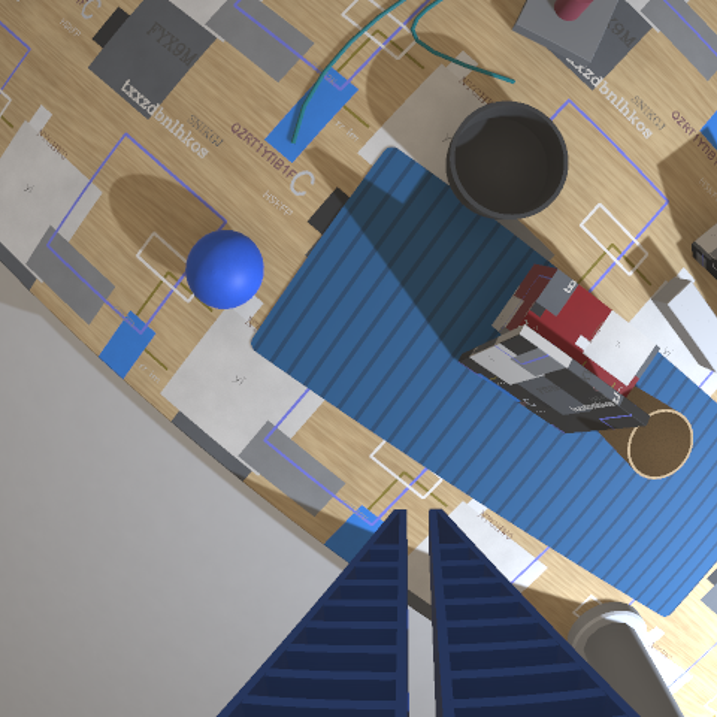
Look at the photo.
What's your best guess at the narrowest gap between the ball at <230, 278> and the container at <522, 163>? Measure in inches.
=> 7
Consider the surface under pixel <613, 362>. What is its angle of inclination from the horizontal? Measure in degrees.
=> 0
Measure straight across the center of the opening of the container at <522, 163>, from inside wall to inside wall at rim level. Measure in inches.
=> 4
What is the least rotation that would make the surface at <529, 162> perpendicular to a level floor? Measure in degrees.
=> 90
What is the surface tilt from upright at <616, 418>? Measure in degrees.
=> 24
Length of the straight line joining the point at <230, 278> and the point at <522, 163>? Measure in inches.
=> 10
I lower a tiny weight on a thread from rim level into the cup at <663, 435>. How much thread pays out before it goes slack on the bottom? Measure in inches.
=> 4
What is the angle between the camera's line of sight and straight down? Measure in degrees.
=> 12
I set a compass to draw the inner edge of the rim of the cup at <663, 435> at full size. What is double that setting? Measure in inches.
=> 2
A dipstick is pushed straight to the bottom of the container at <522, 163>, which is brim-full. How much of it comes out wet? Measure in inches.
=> 2
